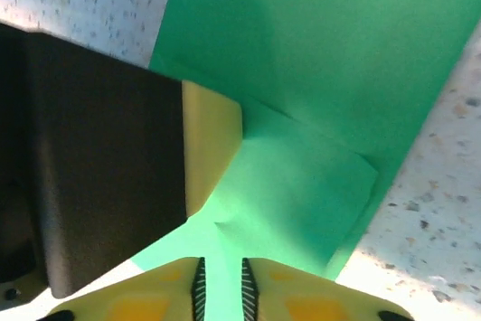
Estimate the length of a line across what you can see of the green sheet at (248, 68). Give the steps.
Real span ≈ 9.4 cm
Edge pixels: (162, 22), (405, 153)
Apparent span = √((405 - 162)² + (153 - 22)²) = 276 px
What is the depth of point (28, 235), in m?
0.079
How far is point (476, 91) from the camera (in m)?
0.089
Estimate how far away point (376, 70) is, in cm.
10.0
